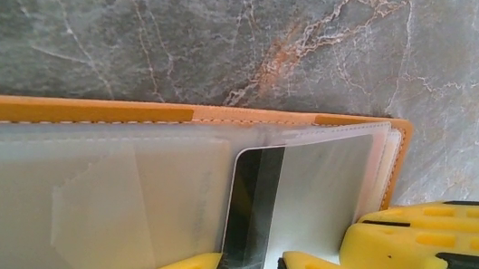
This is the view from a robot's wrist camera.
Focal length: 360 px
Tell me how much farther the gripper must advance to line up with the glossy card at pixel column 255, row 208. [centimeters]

Approx. 0.9 centimeters.

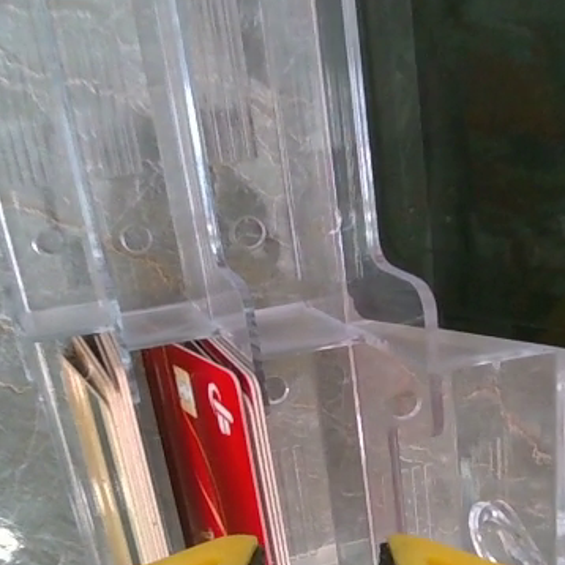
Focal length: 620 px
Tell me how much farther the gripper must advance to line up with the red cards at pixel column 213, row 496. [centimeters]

Approx. 3.8 centimeters.

